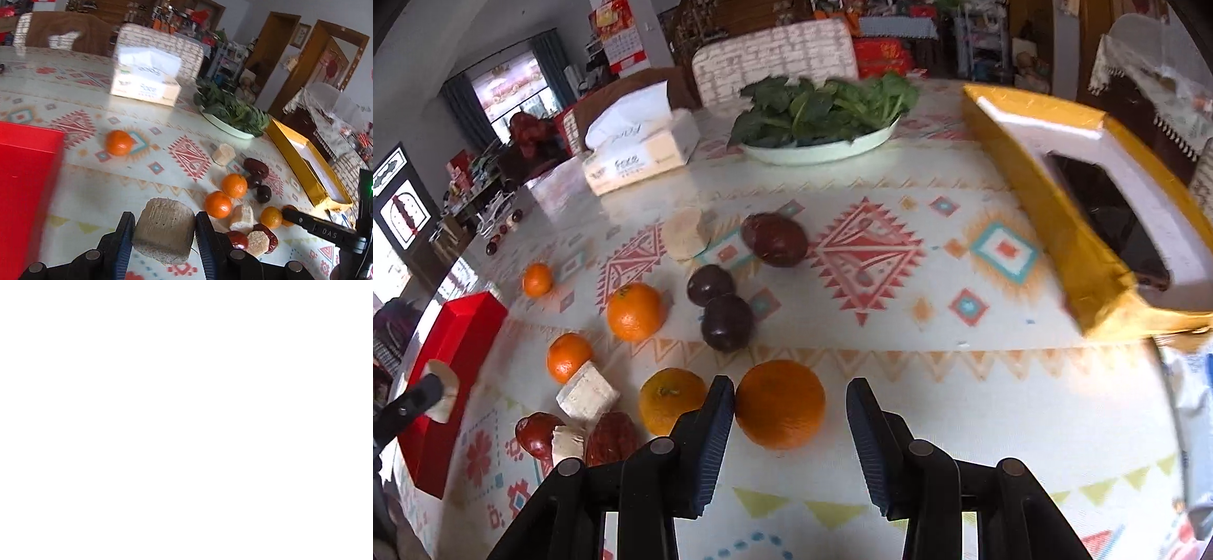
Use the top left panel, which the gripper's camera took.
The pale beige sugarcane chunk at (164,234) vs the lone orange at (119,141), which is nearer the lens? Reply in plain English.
The pale beige sugarcane chunk at (164,234) and the lone orange at (119,141) differ in depth, and the closer of them is the pale beige sugarcane chunk.
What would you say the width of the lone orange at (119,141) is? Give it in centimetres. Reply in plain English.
Side to side, the width of the lone orange at (119,141) is about 3.6 centimetres.
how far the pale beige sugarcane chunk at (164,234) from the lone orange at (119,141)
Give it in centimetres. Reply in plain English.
Between the pale beige sugarcane chunk at (164,234) and the lone orange at (119,141), the distance is 15.9 centimetres.
